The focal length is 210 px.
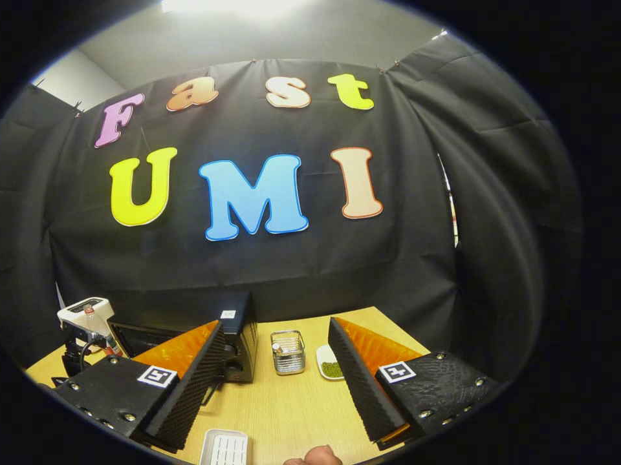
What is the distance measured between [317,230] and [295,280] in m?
0.199

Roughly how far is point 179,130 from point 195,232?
1.480ft

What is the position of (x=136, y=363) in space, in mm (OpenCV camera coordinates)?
(-73, 67, 47)

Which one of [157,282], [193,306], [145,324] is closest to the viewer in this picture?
[145,324]

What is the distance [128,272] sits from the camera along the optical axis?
53.5cm

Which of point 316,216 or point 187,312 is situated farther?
point 316,216

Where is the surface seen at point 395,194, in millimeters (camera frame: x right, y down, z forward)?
(329, -164, 730)

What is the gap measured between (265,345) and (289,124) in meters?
0.823

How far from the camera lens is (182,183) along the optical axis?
57.7cm

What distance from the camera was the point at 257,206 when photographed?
631 millimetres

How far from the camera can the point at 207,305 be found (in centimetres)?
41.5

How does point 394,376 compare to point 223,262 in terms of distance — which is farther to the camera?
point 223,262

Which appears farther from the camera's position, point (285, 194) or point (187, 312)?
point (285, 194)

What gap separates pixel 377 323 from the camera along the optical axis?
582 mm

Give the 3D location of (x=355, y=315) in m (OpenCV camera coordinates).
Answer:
(0.169, 0.325, 0.663)

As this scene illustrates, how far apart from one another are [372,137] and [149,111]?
0.924m

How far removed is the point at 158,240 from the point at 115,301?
16.11 inches

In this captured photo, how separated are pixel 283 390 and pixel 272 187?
0.639m

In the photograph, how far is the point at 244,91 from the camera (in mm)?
606

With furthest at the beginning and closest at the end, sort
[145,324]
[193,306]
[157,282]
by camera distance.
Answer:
[157,282] > [193,306] > [145,324]

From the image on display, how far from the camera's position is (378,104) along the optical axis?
71.9 cm

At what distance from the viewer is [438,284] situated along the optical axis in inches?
28.13

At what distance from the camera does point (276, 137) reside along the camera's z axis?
2.095ft
